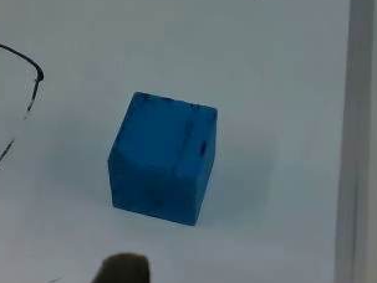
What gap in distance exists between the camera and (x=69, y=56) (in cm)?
50.4

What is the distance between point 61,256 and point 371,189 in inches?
7.09

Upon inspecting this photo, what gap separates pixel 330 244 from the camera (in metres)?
0.419

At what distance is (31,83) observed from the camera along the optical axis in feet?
1.609

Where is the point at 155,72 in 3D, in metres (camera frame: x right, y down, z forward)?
(-0.021, -0.045, 0.496)

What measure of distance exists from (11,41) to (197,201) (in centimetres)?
19.1

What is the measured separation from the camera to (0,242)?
42.0 cm

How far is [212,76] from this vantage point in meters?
0.493

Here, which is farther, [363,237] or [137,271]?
[363,237]

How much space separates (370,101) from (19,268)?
0.237m

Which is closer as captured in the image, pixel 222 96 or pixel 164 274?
pixel 164 274

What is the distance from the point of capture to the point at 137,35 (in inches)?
20.31

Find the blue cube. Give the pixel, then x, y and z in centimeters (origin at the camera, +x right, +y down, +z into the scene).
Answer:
(162,159), at (-1.4, 0.9, 39.3)

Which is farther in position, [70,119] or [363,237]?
[70,119]

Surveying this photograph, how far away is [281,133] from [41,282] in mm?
167

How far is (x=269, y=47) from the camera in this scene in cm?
50.8

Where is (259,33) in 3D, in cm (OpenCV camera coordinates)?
(4.9, -7.5, 51.7)

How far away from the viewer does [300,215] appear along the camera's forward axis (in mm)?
430
